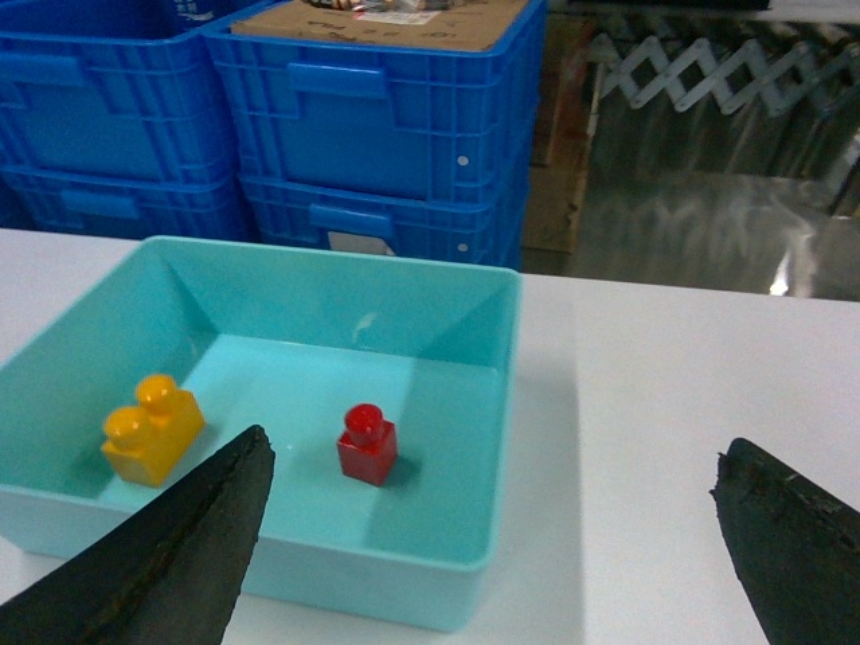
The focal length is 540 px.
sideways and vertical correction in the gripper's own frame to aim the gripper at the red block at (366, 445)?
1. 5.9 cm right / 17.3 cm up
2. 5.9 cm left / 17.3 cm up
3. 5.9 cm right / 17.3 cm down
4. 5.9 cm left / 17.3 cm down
4
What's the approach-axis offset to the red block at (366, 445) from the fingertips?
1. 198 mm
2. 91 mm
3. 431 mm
1
